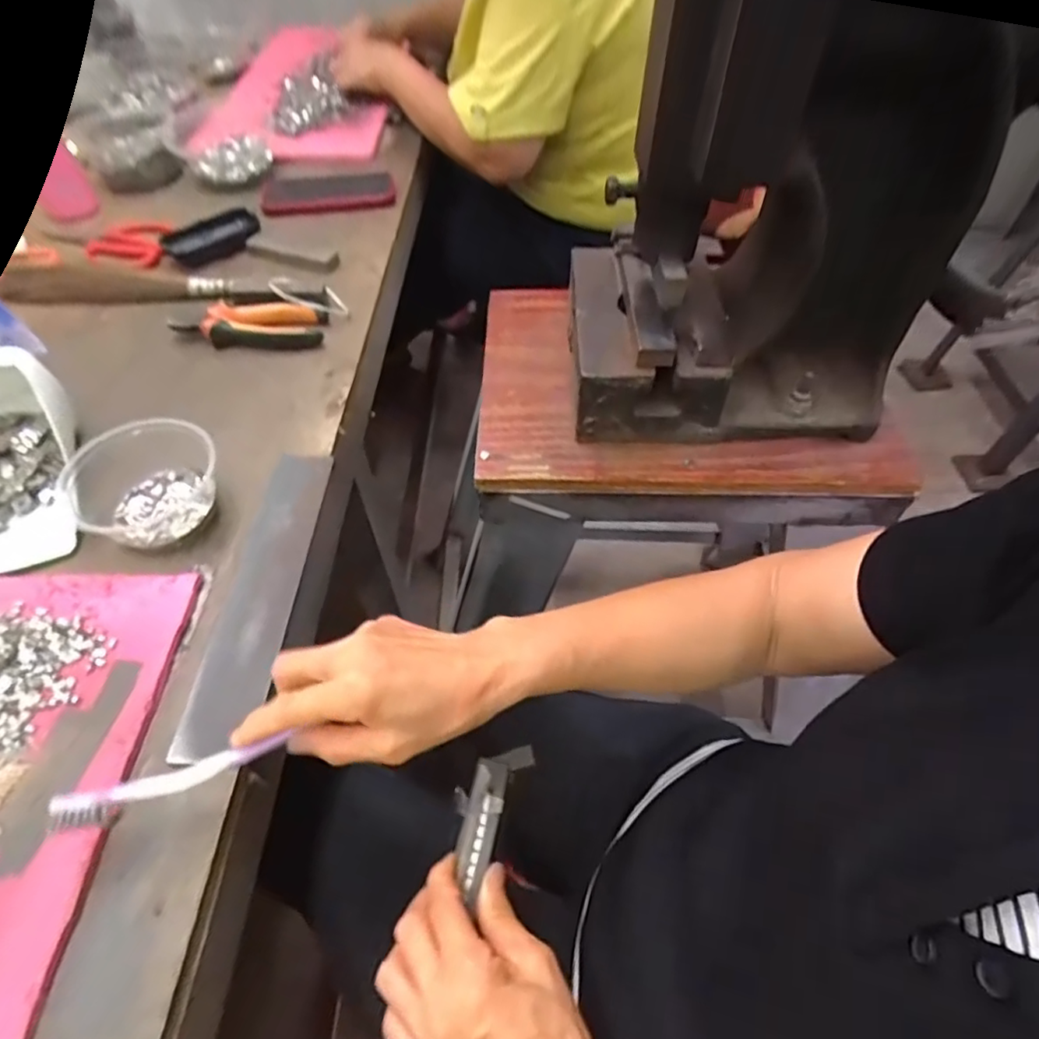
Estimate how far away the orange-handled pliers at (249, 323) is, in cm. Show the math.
Edges: (169, 326), (326, 326)
Real size parallel to the image plane ≈ 15.9 cm
Size in the image = 326 - 169 = 157 px
Focal length ≈ 610 px
Distance = focal length × real size / size in the image = 610 × 15.9 / 157 = 61.8 cm
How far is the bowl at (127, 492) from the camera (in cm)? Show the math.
Edges: (58, 485), (216, 485)
Real size parallel to the image plane ≈ 12.2 cm
Size in the image = 216 - 58 = 158 px
Distance = focal length × real size / size in the image = 610 × 12.2 / 158 = 47.1 cm
